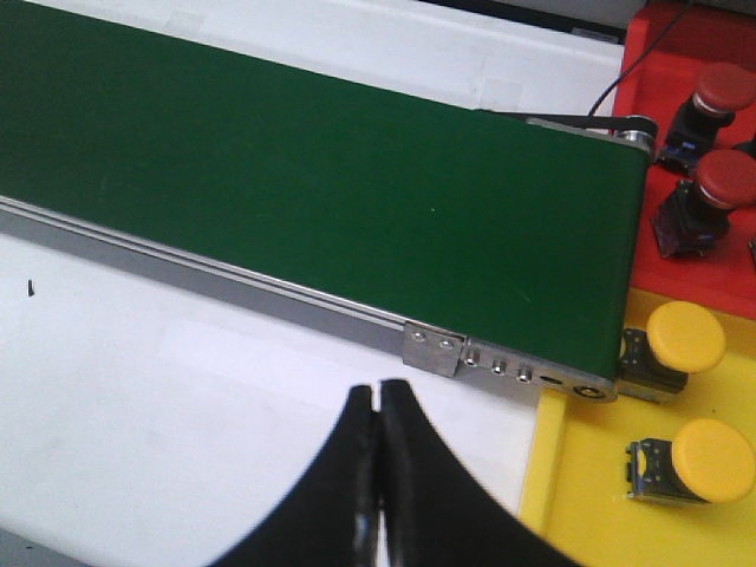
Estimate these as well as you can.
> How far is the yellow tray seen at (591, 496) displaced sideways from the gripper fingers? A rough figure will do.
Right by 12 centimeters.
> How far is the red tray seen at (697, 267) displaced sideways from the gripper fingers? A rough figure will do.
Right by 21 centimeters.
> How far must the end effector move forward until its tips are level with the yellow tray seen at (591, 496)? A rough figure will do.
~17 centimeters.
> Report the depth value at the red tray seen at (697, 267). A rough figure will do.
~40 centimeters.
> What vertical jog, in the end effector's frame, puts the fingertips in line with the yellow tray seen at (591, 496)? A rough figure will do.
Down by 17 centimeters.
